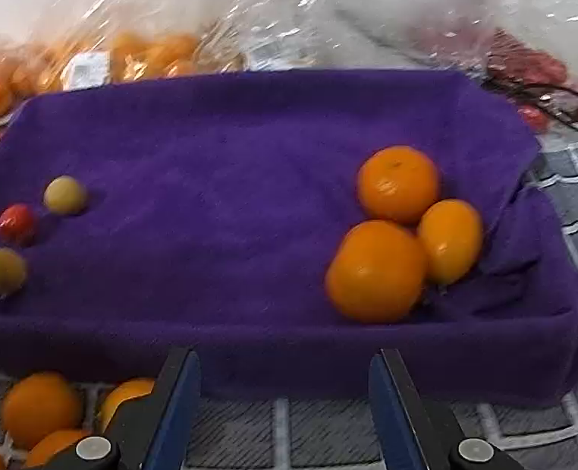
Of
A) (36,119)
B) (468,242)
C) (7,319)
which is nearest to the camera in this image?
(7,319)

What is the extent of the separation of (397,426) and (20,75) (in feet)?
1.51

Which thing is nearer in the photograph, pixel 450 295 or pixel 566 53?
pixel 450 295

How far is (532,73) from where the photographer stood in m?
0.32

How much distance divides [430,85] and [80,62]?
289mm

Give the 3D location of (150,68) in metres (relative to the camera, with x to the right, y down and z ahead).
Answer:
(-0.108, -0.131, 0.340)

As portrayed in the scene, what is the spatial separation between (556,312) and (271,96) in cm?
22.5

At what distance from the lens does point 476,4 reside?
266 millimetres

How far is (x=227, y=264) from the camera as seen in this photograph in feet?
0.76

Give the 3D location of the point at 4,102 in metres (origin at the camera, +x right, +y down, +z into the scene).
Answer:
(-0.275, -0.129, 0.379)

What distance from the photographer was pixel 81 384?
0.19m

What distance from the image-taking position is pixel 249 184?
0.899 ft

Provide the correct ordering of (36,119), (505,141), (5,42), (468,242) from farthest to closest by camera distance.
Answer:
(5,42), (36,119), (505,141), (468,242)

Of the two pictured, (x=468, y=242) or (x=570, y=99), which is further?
(x=570, y=99)

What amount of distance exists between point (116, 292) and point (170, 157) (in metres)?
0.11

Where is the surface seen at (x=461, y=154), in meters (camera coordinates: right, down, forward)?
(0.104, -0.048, 0.265)

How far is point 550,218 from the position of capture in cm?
20.0

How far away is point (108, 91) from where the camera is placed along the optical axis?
1.021ft

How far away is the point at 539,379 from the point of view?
166mm

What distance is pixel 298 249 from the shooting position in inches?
9.33

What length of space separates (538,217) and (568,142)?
125mm

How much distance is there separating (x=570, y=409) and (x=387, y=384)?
12.9cm

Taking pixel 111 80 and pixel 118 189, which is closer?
pixel 118 189
